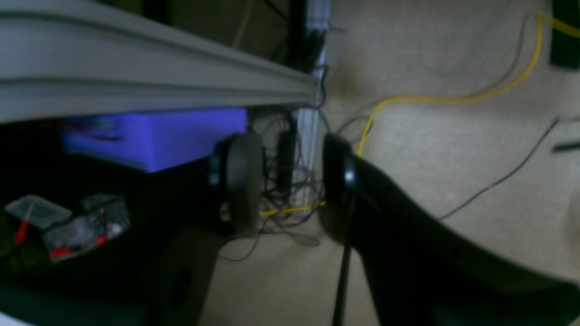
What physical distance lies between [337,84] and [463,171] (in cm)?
39.6

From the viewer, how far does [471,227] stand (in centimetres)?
66.5

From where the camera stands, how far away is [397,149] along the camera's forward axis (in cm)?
66.9

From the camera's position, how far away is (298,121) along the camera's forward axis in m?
0.688

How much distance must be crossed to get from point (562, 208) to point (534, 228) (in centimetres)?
7.5

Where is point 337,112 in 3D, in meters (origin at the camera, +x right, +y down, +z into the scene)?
(0.130, -0.139, 0.687)

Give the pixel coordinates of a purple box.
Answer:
(158,136)

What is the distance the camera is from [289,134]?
0.685 metres

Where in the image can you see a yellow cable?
[453, 99]

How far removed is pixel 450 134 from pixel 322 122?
1.059ft

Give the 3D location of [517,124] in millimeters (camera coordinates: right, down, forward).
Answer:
(533, -92, 578)

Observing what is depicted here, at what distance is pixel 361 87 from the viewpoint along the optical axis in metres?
0.651

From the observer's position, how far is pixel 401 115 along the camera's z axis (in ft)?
2.114

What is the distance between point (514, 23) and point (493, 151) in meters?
0.284

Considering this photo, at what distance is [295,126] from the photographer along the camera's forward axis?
68.5cm

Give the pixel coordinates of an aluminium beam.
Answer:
[136, 77]

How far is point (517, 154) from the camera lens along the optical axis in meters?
0.595
